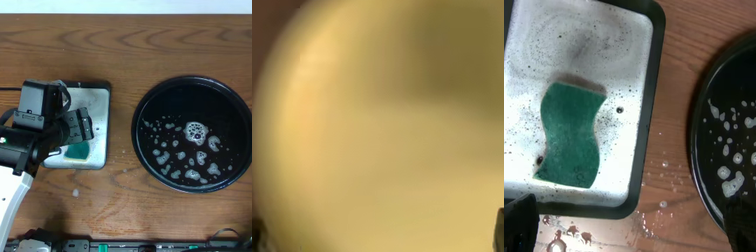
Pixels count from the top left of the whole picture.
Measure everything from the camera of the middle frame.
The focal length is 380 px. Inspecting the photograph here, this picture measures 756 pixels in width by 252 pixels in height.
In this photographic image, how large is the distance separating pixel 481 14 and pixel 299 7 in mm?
138

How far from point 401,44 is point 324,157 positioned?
0.088 m

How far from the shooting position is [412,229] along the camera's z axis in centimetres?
21.8

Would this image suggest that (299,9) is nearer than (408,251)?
No

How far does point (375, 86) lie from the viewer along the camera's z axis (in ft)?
0.768

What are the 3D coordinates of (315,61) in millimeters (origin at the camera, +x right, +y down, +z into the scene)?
(-42, -44, 257)

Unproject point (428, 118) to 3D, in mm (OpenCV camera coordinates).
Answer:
(28, -4, 216)

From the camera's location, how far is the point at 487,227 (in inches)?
7.71

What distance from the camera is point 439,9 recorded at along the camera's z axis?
216mm

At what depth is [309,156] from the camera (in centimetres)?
25.4

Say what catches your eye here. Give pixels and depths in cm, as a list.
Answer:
- yellow plate (440, 118): 21.3 cm

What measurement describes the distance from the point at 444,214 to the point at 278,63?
164mm

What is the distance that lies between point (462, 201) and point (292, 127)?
0.126 m

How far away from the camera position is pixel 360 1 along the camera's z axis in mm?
242

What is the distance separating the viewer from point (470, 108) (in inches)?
8.05

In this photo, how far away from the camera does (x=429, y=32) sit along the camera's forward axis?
22.0 centimetres
